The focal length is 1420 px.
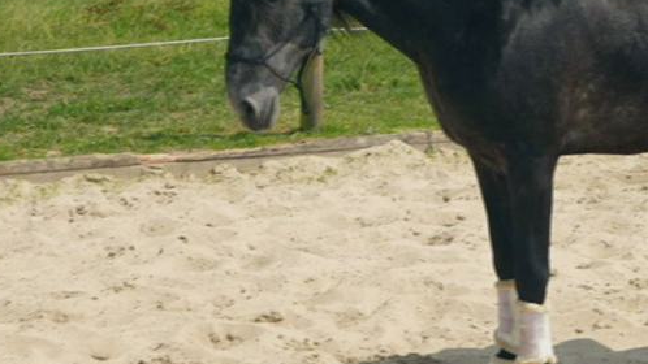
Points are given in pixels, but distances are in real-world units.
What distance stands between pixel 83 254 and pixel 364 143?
2.00m

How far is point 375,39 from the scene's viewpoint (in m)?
10.6

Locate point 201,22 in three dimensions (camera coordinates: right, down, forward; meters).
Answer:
(-1.03, -1.34, 11.93)

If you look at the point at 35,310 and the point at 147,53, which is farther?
the point at 147,53

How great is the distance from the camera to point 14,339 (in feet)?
16.8

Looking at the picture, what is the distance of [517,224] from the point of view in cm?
439

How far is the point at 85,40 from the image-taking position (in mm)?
11177

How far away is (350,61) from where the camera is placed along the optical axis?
10.2 meters

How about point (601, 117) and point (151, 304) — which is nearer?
point (601, 117)

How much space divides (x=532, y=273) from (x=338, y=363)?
0.87 m

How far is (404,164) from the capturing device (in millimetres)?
7239

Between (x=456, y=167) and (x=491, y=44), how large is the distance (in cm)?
295

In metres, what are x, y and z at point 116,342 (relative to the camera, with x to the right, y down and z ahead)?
(-0.73, 0.57, 5.12)

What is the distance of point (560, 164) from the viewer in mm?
7120

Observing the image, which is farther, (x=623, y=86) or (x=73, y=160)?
(x=73, y=160)

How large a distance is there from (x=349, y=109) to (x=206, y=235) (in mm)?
2757

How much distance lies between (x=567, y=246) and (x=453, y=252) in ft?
1.66

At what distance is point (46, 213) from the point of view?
21.6 feet

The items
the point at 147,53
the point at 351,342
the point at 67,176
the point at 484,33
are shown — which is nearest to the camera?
the point at 484,33

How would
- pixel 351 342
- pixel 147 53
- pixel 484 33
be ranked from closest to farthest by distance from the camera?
pixel 484 33 → pixel 351 342 → pixel 147 53

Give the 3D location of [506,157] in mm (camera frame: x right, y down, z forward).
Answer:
(563, -74, 4355)

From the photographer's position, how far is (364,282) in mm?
5609

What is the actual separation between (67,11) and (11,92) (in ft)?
12.7
